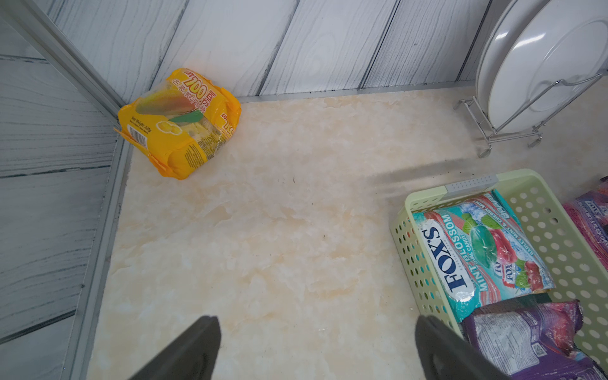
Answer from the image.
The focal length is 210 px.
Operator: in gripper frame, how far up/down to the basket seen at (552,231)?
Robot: down by 7.6 centimeters
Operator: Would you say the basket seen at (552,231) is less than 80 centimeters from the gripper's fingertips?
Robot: yes
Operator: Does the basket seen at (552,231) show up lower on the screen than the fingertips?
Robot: no
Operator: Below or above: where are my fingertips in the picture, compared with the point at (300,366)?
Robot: above
